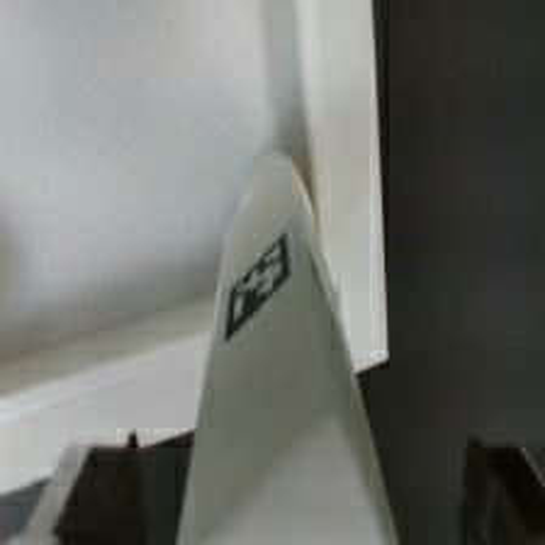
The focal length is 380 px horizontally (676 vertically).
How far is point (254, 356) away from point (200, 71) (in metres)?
0.116

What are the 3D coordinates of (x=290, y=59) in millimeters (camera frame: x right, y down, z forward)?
(7, -55, 179)

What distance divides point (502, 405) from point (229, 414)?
0.209 metres

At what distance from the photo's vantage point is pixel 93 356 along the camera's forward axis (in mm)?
185

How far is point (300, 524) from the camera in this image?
6.1 centimetres

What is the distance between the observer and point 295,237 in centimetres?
11.0

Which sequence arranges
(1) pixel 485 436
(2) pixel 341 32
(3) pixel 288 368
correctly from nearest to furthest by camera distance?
(3) pixel 288 368 → (2) pixel 341 32 → (1) pixel 485 436

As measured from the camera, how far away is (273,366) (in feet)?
0.251

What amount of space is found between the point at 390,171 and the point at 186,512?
155 millimetres

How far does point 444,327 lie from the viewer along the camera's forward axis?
21.4cm

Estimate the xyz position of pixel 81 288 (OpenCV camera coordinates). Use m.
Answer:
(-0.098, 0.006, 0.195)

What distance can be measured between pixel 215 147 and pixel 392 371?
120 mm

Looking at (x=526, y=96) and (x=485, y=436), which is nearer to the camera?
(x=526, y=96)

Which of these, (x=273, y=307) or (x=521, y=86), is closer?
(x=273, y=307)

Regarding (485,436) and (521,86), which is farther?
(485,436)

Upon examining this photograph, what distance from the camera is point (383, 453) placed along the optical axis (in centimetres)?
22.8

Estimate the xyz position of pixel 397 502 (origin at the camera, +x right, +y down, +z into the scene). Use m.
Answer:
(0.074, 0.081, 0.236)

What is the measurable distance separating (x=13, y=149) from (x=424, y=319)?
21.2 cm

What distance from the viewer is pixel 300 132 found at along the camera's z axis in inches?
7.32

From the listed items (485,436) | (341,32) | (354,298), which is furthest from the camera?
(485,436)

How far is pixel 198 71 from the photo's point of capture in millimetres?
178

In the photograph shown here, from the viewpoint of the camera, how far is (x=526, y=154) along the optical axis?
0.197m

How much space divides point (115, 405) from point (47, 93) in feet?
0.281
